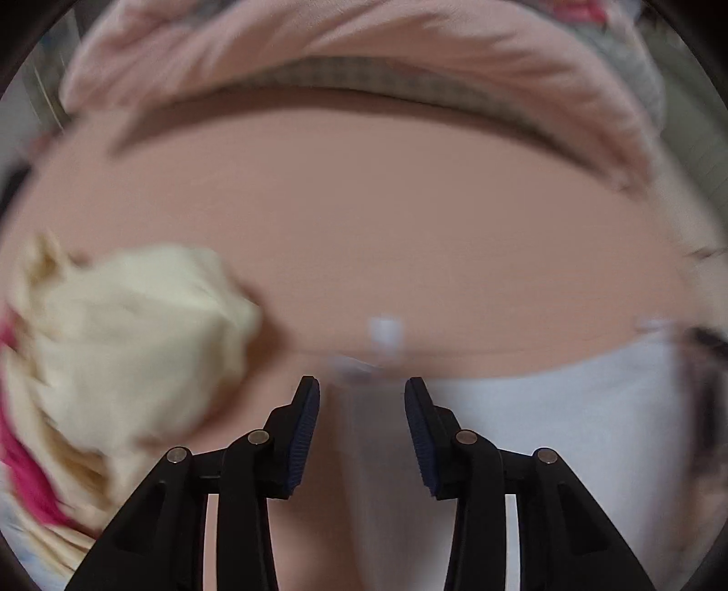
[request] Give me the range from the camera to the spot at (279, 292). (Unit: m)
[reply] 0.191 meters
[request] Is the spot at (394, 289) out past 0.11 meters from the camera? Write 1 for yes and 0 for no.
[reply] 1
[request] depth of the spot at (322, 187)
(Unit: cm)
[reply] 23.2 centimeters
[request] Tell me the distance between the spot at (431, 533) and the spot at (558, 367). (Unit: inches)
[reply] 6.2 inches
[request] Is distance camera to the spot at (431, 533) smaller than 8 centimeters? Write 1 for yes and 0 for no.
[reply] 0
